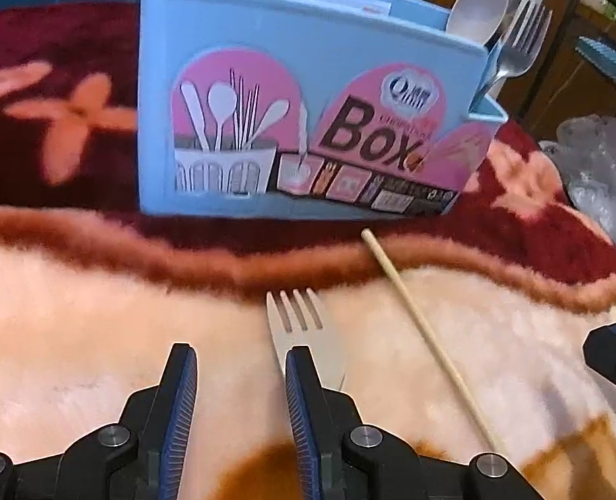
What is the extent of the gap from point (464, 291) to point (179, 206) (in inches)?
5.78

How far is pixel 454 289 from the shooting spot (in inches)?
7.90

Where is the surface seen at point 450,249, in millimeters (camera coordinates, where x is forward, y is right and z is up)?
(221, 79, 0)

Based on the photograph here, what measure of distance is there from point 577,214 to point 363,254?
0.234 m

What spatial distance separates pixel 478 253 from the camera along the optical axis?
22.6 centimetres

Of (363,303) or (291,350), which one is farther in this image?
(363,303)

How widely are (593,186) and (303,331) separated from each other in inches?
18.56

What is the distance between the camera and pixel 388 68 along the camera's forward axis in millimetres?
153

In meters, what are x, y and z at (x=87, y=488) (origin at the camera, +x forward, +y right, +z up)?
(0.057, -0.037, -0.043)

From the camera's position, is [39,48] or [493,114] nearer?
[493,114]

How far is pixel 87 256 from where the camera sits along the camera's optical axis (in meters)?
0.152

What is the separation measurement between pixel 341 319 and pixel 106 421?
0.099 meters

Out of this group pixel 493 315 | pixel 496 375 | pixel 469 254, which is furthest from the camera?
pixel 469 254

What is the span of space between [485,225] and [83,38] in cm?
34.2

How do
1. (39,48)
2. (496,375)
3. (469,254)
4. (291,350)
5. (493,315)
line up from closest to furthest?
(291,350) < (496,375) < (493,315) < (469,254) < (39,48)

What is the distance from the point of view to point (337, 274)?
0.185 m

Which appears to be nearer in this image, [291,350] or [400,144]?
[291,350]

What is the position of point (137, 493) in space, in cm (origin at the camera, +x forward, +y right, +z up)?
(6.2, -3.0, -4.5)

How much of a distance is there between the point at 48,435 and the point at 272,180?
0.450ft

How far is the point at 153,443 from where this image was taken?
0.243 ft

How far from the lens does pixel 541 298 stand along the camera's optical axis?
219 millimetres

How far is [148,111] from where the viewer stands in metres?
0.148

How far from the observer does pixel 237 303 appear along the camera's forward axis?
0.161 metres
